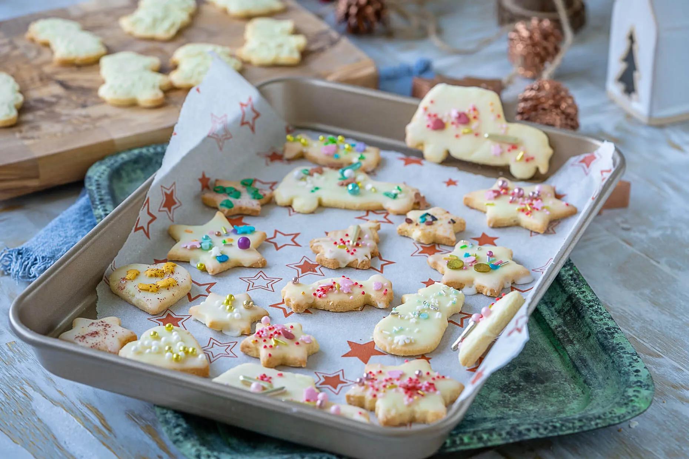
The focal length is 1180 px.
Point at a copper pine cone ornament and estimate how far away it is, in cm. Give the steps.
Position in the image: (548, 105)
Opposite edges: (519, 96), (578, 115)
Apparent span = √((578 - 519)² + (115 - 96)²) = 62 px
Physical span ≈ 4.8 cm
Depth = focal length × physical span / apparent span = 1180 × 4.8 / 62 = 91.4 cm
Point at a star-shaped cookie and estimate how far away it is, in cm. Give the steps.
Position in the image: (404, 392)
Opposite edges: (348, 392), (458, 394)
Apparent span = √((458 - 348)² + (394 - 392)²) = 110 px
Physical span ≈ 6.1 cm
Depth = focal length × physical span / apparent span = 1180 × 6.1 / 110 = 65.4 cm
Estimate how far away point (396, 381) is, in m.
0.662
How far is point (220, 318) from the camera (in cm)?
70.9
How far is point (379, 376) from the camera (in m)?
0.668
